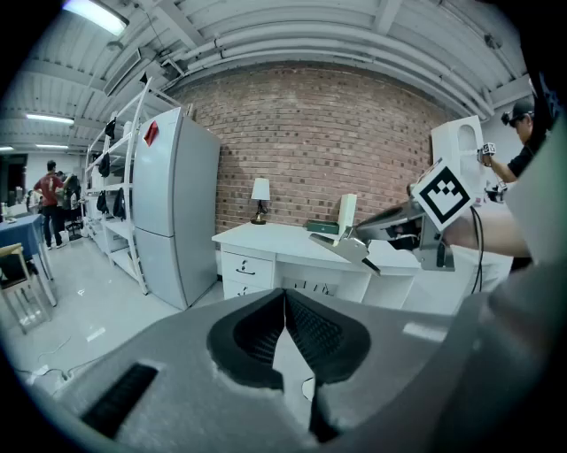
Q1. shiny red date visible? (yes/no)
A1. No

Q2. Check whether the camera can see a grey fridge. (yes/no)
A2. Yes

Q3. Camera-to-point at 325,305 range (centimetres)? Just the number.
A3. 7.7

Q4. Depth check: which is nearer the camera, the table near 283,241 or the point at 294,143?
A4. table near 283,241

